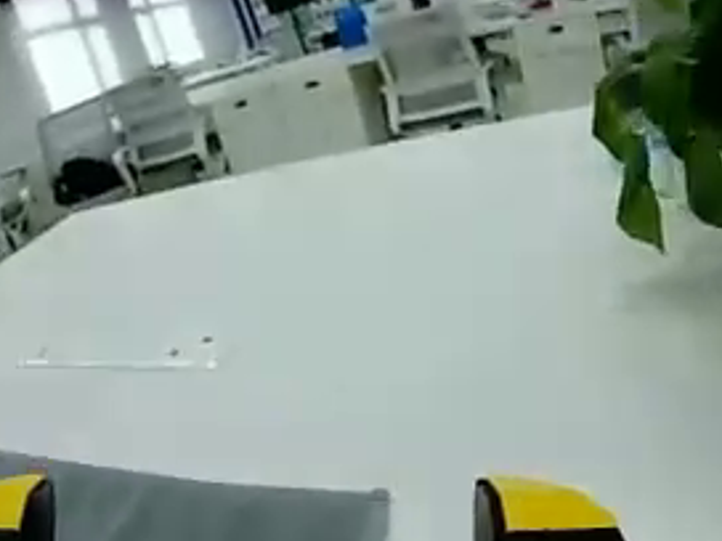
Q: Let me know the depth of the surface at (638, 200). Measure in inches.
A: Around 15 in.
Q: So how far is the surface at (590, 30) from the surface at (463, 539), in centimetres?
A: Around 250 cm.
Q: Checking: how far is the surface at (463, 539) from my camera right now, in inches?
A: Looks like 10 in.
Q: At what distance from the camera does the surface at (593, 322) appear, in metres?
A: It's roughly 0.39 m from the lens.
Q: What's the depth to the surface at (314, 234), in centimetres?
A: Close to 69 cm.
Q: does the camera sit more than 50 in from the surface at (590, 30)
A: Yep
